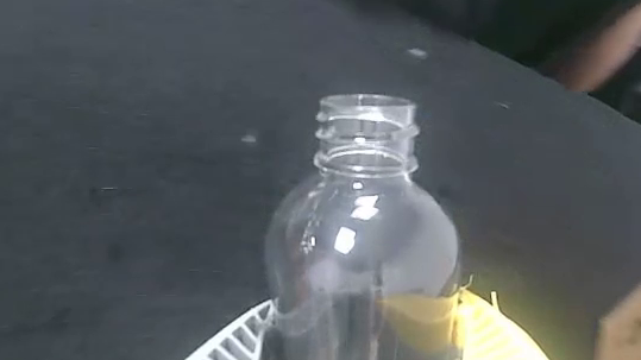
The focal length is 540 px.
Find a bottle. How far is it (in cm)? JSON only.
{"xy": [363, 247], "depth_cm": 9.9}
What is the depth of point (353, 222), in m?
0.101
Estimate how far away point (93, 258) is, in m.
0.211
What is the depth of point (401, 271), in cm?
9.9
